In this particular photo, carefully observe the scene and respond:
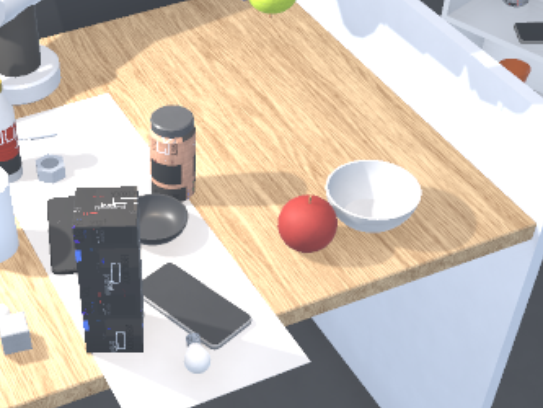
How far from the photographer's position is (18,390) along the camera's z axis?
1.114m

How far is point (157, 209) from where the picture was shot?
1350 mm

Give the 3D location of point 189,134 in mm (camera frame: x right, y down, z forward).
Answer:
(-105, -89, 1316)

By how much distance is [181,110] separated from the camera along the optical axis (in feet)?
4.351

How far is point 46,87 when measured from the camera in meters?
1.542

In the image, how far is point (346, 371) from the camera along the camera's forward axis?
1992mm

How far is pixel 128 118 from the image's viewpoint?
152.3 centimetres

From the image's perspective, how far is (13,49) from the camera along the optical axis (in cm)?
150.3

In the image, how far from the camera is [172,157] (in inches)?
51.91

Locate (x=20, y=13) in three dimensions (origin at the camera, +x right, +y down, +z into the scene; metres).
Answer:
(-0.365, -0.278, 1.474)

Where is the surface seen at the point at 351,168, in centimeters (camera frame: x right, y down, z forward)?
(10.5, -4.5, 138.6)

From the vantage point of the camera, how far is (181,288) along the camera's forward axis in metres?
1.243
